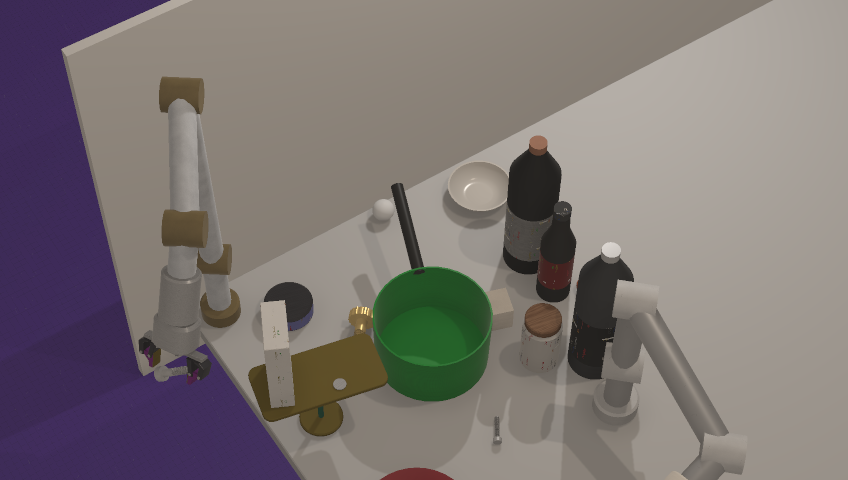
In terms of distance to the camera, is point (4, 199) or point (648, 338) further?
point (4, 199)

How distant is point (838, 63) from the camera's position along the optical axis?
3.230 meters

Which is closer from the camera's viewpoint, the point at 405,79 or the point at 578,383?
the point at 578,383

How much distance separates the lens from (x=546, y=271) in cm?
281.8

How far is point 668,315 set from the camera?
286.9 cm

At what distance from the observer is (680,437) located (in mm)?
2723

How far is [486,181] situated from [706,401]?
0.755 meters

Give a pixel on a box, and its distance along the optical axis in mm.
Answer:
(277, 353), 2473 mm

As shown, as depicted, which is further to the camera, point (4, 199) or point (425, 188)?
point (4, 199)

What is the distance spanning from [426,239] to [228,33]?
50.8 cm

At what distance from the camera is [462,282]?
2.791m

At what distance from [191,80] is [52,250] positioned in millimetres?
1464

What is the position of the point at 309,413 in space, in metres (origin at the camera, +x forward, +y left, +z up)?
(2.735, 0.190, -0.288)

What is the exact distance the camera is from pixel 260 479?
11.034 ft

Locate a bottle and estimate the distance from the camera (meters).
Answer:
(530, 205), 2.760 meters

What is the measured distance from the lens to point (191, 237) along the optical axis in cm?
226.0

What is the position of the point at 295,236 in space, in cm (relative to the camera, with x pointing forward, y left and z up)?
(347.4, 27.1, 0.7)

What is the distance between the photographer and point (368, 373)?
2637 mm

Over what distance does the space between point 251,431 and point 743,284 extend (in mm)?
1108
